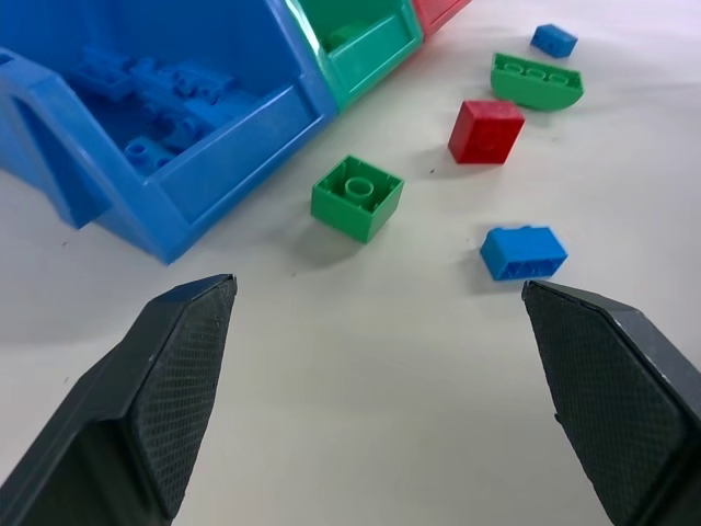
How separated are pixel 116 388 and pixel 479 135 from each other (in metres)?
0.23

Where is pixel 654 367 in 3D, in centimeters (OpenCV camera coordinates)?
(4.5, 1.5, 6.3)

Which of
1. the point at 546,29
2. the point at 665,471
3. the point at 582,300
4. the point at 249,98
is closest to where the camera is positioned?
the point at 665,471

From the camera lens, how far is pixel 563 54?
14.55 inches

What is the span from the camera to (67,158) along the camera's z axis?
0.14 metres

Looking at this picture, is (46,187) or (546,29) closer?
(46,187)

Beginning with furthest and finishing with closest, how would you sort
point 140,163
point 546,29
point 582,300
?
point 546,29
point 140,163
point 582,300

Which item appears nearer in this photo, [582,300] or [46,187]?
[582,300]

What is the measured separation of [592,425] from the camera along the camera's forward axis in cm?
7.5

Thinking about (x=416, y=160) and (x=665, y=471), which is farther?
(x=416, y=160)

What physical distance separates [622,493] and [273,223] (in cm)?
17.3

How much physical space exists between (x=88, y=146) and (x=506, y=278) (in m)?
0.17

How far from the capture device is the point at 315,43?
212 mm

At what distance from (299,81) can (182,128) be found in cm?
6.1

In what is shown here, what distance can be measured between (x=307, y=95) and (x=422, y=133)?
3.68 inches

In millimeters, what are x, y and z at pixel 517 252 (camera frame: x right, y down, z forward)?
(77, -6, 194)

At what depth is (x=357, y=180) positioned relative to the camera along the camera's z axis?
0.671 ft

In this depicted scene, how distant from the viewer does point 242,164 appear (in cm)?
18.4

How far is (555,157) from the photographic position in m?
0.27

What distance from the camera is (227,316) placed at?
0.315ft

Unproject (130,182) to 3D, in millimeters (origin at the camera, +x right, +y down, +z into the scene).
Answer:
(-72, -28, 145)

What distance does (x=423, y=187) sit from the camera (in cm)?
23.9

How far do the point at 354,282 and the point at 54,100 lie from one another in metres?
0.12
